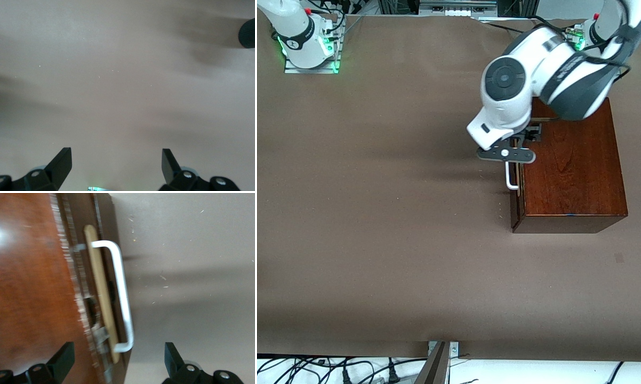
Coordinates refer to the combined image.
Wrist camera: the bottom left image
Input: Which has the lower depth value, the handle @ (121, 295) or the point at (36, 206)?
Output: Pretty sure it's the point at (36, 206).
Input: What's the camera depth reading for the point at (192, 200)?
Output: It's roughly 293 mm from the lens.
Input: closer to camera: the point at (246, 212) or the point at (151, 334)?
Output: The closer one is the point at (246, 212).
Input: distance camera the point at (18, 280)
Output: Around 166 mm.
Input: Camera-to-point at (212, 329) range?
Output: It's 370 mm away.
